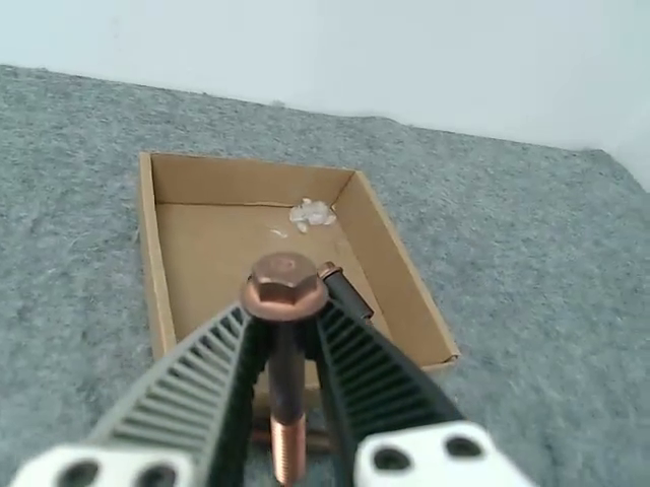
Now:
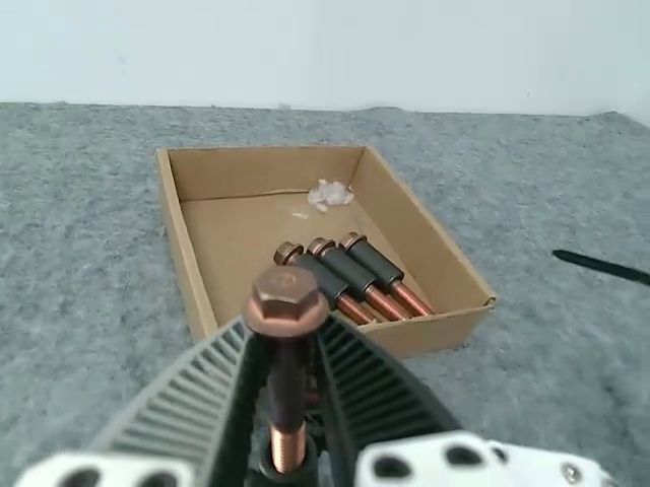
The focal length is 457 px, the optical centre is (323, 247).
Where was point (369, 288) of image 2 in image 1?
hidden
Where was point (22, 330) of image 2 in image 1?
out of view
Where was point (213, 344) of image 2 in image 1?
on the gripper
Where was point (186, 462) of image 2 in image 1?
on the gripper
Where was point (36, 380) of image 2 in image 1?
out of view
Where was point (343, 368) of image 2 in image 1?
on the gripper
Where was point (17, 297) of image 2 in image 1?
out of view
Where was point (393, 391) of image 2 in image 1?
on the gripper
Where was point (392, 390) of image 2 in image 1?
on the gripper
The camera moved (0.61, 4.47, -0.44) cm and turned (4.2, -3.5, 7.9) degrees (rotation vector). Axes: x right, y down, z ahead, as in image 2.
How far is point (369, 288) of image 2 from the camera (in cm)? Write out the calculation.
Match in image 1: hidden, so can't triangulate
Depth by eye: about 31.9 cm
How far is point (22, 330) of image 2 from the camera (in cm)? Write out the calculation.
Match in image 1: out of view, so can't triangulate
Depth by eye: about 26.0 cm
